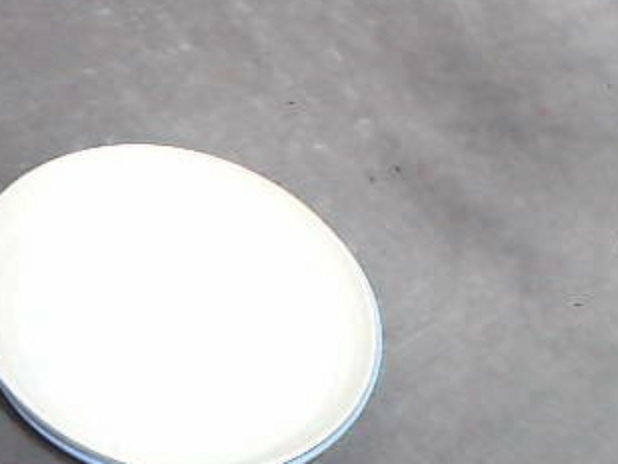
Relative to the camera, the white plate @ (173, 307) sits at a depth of 477 mm.
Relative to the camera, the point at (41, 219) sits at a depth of 483 mm.
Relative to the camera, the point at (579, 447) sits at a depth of 494 mm.
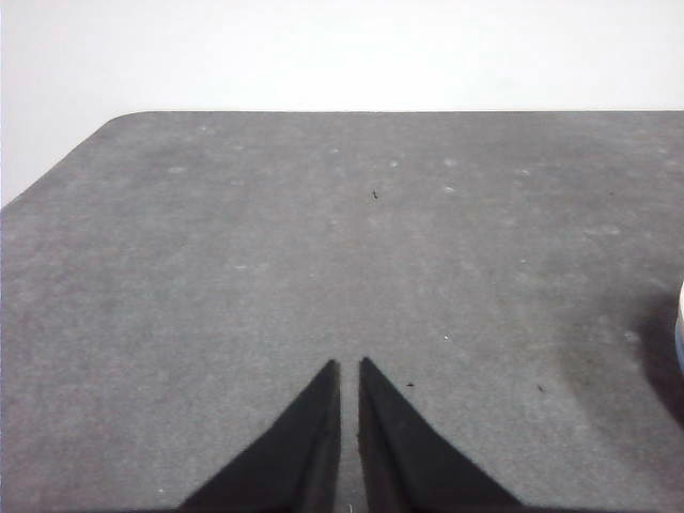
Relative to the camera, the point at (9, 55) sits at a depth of 662 mm.
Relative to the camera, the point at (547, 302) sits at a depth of 339 mm.
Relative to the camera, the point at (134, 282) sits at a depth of 357 mm.
